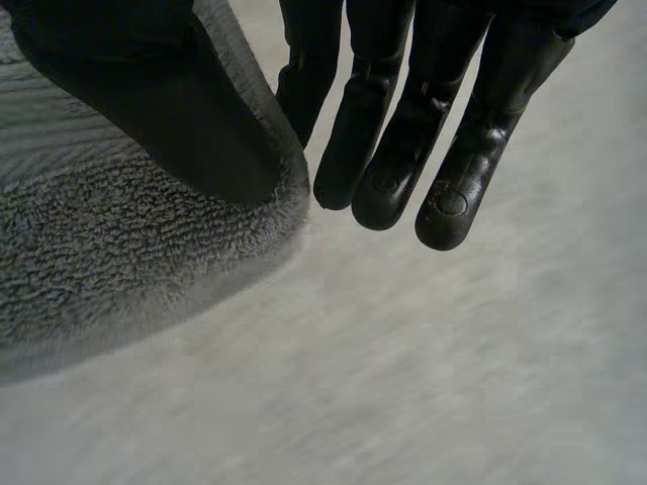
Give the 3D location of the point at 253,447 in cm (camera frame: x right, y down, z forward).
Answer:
(-9.6, 30.1, 57.3)

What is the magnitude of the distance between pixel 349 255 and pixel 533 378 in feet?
1.311

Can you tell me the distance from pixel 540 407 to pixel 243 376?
0.519 m

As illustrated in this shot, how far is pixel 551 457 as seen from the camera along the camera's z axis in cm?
69.7

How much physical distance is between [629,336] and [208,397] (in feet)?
2.478

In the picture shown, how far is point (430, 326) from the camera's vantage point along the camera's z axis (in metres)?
0.637

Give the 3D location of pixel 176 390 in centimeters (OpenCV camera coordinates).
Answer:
(-19.8, 20.9, 54.6)

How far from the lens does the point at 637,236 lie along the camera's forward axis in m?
0.739

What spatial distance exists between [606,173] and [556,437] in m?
0.484

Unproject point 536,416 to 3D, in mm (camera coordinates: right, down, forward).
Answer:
(377, 310, 688)

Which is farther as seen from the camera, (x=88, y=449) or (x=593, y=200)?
(x=593, y=200)

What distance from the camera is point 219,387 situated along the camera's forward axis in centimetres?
56.0

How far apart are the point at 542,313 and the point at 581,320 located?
0.285ft

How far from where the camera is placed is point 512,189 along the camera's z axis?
677 millimetres

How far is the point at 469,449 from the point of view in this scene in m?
0.656

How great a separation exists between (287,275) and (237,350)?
0.419ft

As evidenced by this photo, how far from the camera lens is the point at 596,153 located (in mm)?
717

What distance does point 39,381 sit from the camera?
1.651ft

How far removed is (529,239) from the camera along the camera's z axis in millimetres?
684
